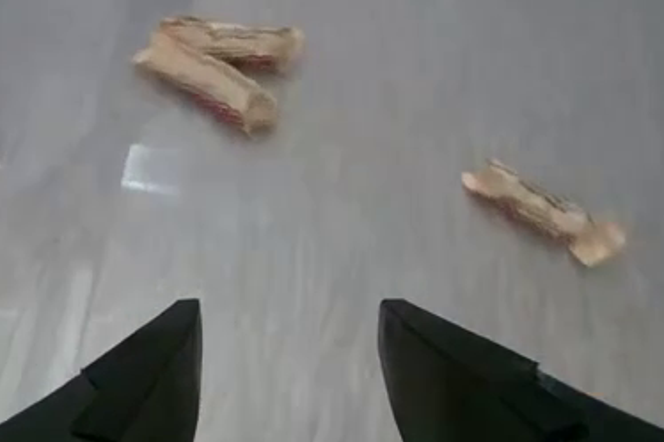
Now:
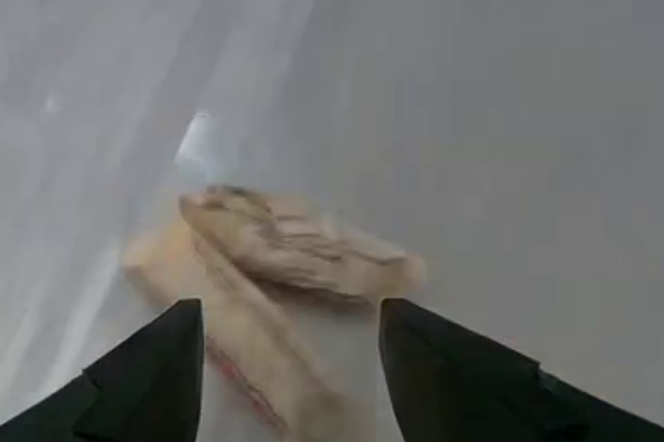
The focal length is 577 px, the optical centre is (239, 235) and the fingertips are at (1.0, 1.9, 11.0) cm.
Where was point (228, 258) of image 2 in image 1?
[193, 47]
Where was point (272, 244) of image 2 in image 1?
[215, 37]
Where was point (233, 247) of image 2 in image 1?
[195, 42]
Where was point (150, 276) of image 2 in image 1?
[151, 65]
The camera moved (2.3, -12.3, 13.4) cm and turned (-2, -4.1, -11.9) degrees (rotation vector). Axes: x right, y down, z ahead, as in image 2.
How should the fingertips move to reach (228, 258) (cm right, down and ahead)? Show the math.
Same point in image 1: (193, 47)
Lens distortion: small
With the camera's turn undone = (193, 47) rotated by (2, 4.1, 11.9) degrees = (276, 23)
Parallax in y = 23 − 258 = -235 px
Pixels from centre = 23 − 235 = -212 px
Depth = (focal length × move down − pixels from centre × move ahead) / parallax = (577 × (-12.3) − (-212) × 13.4) / (-235) = (-7097.1 − (-2840.8)) / (-235) = -4256.3 / (-235) = 18.1 cm
Right of the camera = (x − centre x) × depth / focal length = (228 − 239) × 18.1 / 577 = -0.3 cm
Down from the camera = (y − centre y) × depth / focal length = (258 − 235) × 18.1 / 577 = 0.7 cm
From the fingertips = (right, down, depth) − fingertips = (-0.3, 0.7, 18.1) − (1.0, 1.9, 11.0) = (-1.3, -1.2, 7.1) cm
Would the fingertips close on that exact spot? no
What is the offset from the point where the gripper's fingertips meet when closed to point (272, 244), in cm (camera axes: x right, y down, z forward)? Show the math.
Same point in image 1: (215, 37)
Lens distortion: small
With the camera's turn undone = (215, 37) rotated by (2, 4.1, 11.9) degrees = (300, 17)
Parallax in y = 17 − 244 = -227 px
Pixels from centre = 17 − 235 = -218 px
Depth = (focal length × move down − pixels from centre × move ahead) / parallax = (577 × (-12.3) − (-218) × 13.4) / (-227) = (-7097.1 − (-2921.2)) / (-227) = -4175.9 / (-227) = 18.4 cm
Right of the camera = (x − centre x) × depth / focal length = (272 − 239) × 18.4 / 577 = 1.1 cm
Down from the camera = (y − centre y) × depth / focal length = (244 − 235) × 18.4 / 577 = 0.3 cm
From the fingertips = (right, down, depth) − fingertips = (1.1, 0.3, 18.4) − (1.0, 1.9, 11.0) = (0.1, -1.6, 7.4) cm
Would the fingertips close on that exact spot? no
